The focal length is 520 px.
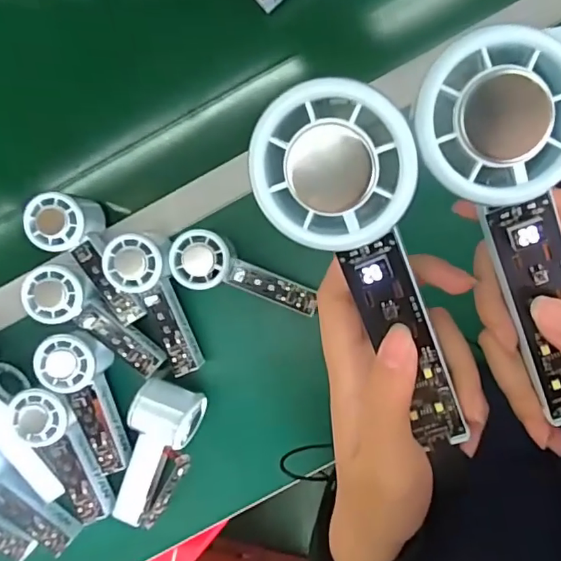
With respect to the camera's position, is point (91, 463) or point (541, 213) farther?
point (91, 463)

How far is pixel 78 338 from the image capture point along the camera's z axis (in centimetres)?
55.3

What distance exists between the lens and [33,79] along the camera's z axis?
1311mm

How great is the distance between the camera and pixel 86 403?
55.8 centimetres

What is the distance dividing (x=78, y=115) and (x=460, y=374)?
1.371 meters

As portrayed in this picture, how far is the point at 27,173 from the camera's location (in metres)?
1.318

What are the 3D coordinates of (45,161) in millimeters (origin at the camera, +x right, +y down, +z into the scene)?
(-554, -292, 1355)

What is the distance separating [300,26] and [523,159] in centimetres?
61.7

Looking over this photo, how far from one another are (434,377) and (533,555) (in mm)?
116

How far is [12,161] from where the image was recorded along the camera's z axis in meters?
1.290

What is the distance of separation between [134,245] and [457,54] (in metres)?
0.421

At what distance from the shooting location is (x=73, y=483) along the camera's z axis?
1.867 feet

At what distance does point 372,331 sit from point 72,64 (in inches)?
54.89

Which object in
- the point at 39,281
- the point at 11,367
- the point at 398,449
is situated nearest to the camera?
the point at 398,449

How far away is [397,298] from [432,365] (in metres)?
0.032

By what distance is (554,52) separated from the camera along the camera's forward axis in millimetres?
156

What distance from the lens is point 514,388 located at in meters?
0.218

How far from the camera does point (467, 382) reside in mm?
218

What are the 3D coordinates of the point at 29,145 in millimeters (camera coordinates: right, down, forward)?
(-568, -315, 1306)

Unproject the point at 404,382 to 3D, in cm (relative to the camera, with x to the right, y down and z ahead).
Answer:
(4.8, 3.9, 19.5)

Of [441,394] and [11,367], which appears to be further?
[11,367]

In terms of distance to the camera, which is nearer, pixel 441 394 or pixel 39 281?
pixel 441 394

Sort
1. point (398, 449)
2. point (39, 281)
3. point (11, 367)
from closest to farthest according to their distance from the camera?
point (398, 449) < point (39, 281) < point (11, 367)
